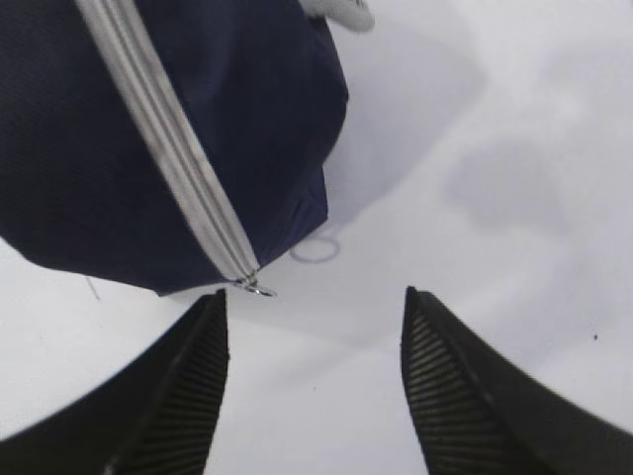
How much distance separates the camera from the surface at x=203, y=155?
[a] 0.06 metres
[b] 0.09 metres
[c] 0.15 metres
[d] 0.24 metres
c
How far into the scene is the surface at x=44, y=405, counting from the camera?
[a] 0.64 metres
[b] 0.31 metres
b
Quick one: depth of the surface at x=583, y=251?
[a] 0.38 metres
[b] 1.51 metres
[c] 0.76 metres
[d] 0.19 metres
a
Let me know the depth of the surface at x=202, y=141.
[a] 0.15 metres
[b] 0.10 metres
a
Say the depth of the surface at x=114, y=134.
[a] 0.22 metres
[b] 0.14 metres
b
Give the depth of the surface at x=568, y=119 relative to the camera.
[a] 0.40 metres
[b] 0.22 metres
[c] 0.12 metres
a
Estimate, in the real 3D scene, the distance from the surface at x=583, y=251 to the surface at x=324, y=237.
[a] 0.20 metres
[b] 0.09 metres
a
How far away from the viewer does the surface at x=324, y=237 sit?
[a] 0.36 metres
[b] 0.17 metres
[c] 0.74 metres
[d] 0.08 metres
a
